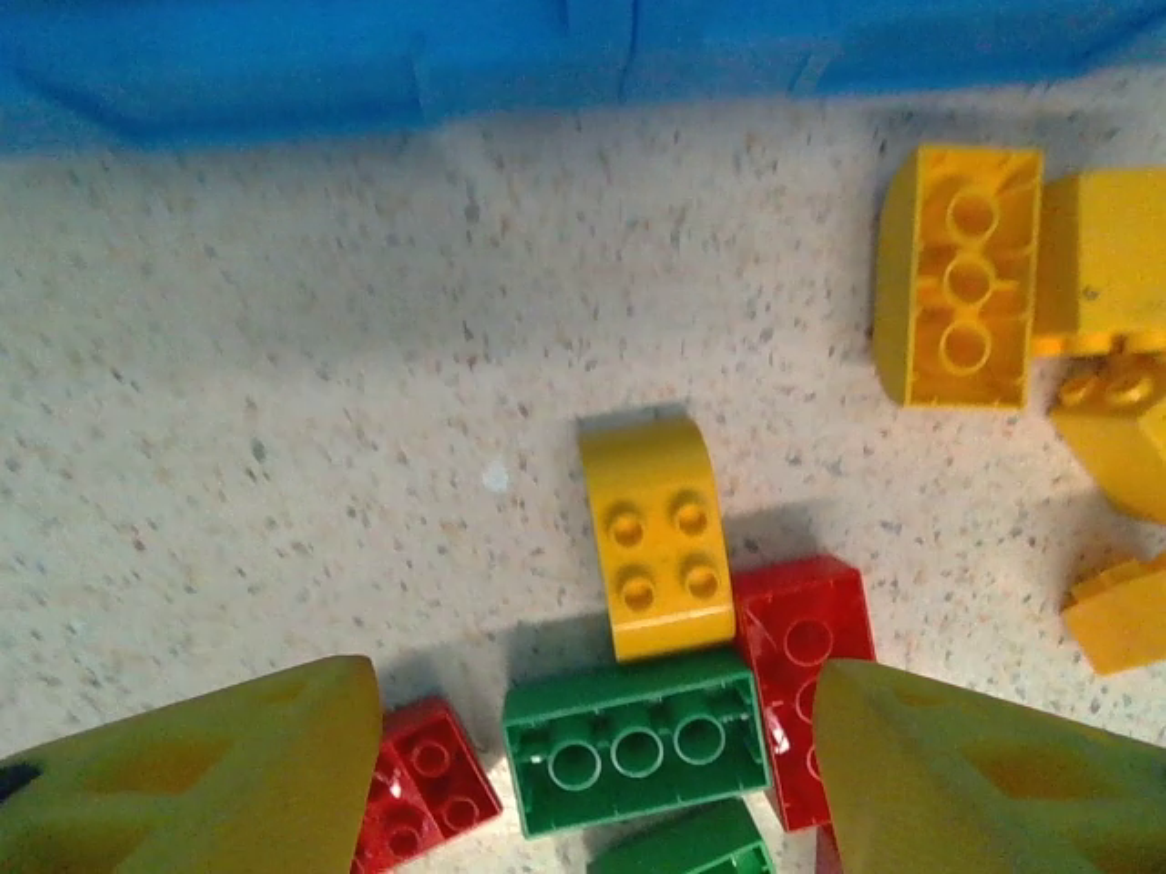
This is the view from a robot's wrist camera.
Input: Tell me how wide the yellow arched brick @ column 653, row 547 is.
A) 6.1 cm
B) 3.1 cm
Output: B
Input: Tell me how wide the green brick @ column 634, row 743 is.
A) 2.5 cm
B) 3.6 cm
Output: B
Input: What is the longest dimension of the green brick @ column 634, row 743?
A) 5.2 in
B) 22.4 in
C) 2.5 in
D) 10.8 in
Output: C
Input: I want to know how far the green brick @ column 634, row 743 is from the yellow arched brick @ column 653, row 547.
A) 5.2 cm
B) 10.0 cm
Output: A
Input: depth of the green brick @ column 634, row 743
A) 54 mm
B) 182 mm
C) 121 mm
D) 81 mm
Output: B
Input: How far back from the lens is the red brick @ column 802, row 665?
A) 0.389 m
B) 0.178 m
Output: B
